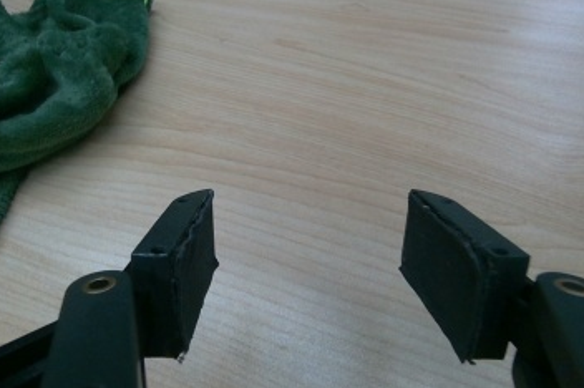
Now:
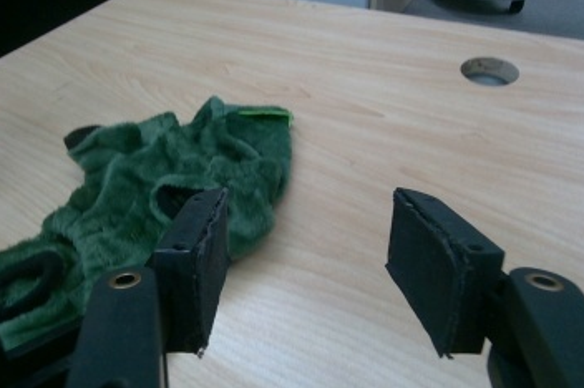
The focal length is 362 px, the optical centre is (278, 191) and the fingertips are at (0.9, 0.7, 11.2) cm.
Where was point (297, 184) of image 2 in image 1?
[157, 66]
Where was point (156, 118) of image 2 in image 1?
out of view
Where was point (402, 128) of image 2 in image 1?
[279, 4]
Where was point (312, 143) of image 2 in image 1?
[177, 26]
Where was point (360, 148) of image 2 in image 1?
[232, 25]
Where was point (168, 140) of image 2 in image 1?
out of view
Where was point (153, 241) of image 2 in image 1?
out of view
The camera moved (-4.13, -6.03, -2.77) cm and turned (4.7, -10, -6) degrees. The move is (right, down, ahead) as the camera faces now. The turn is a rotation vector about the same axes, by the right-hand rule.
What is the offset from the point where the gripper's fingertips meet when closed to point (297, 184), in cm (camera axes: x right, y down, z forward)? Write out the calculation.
Match in image 1: (157, 66)
Lens distortion: small
Corrected for the turn = (157, 66) rotated by (-4.7, 10, 6) degrees = (237, 94)
Shift in y = 94 - 184 = -90 px
Pixels from centre = 94 - 191 = -97 px
Depth = (focal length * move down - pixels from centre * move ahead) / shift = (362 * (-6.03) - (-97) * (-2.77)) / (-90) = (-2182.86 - 268.69) / (-90) = -2451.55 / (-90) = 27.2 cm
Right of the camera = (x - centre x) * depth / focal length = (297 - 278) * 27.2 / 362 = 1.4 cm
Down from the camera = (y - centre y) * depth / focal length = (184 - 191) * 27.2 / 362 = -0.5 cm
From the fingertips = (right, down, depth) - fingertips = (1.4, -0.5, 27.2) - (0.9, 0.7, 11.2) = (0.5, -1.2, 16.0) cm
Is that point where the fingertips would close? no
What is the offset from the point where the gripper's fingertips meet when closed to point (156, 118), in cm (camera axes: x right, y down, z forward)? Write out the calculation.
Match in image 1: out of view, so can't triangulate
Estimated depth: about 30.7 cm
Right of the camera = (x - centre x) * depth / focal length = (156 - 278) * 30.7 / 362 = -10.3 cm
Down from the camera = (y - centre y) * depth / focal length = (118 - 191) * 30.7 / 362 = -6.2 cm
From the fingertips = (right, down, depth) - fingertips = (-10.3, -6.2, 30.7) - (0.9, 0.7, 11.2) = (-11.2, -6.9, 19.5) cm
Is that point where the fingertips would close? no
